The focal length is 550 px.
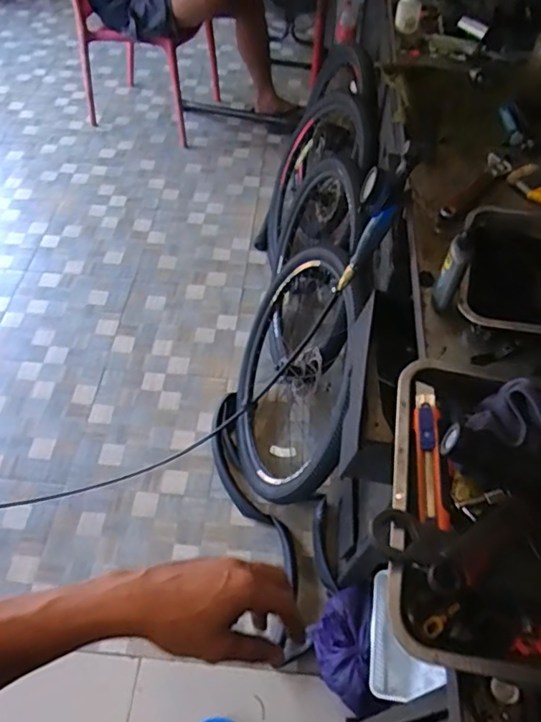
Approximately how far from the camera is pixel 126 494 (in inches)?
58.03

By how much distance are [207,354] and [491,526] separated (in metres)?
1.390

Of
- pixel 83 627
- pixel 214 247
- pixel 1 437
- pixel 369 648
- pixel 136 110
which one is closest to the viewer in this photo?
pixel 83 627

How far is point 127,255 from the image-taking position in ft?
6.763

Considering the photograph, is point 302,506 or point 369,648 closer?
point 369,648

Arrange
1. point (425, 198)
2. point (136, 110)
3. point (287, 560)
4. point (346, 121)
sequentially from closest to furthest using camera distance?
point (425, 198) → point (287, 560) → point (346, 121) → point (136, 110)

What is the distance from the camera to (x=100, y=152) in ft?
7.828

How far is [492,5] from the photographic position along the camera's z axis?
130.2cm

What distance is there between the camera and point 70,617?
393 millimetres

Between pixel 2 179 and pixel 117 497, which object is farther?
pixel 2 179

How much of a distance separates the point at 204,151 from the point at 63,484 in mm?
1594

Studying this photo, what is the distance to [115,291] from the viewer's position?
191.0 cm

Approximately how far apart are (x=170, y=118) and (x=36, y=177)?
698 mm

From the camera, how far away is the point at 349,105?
182.9cm

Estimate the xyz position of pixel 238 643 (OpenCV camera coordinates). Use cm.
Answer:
(-2.5, 21.9, 42.9)

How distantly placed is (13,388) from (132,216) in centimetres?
89.1

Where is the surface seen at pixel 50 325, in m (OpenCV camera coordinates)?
(-0.728, -0.118, 1.827)

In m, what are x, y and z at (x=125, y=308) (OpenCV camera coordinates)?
(-0.496, -0.180, 1.882)

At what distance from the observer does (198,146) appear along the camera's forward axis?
250.0 cm

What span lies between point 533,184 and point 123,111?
218.6cm

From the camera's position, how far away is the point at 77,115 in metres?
2.578

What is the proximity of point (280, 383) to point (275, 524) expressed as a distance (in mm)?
374

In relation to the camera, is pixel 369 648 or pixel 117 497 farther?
pixel 117 497
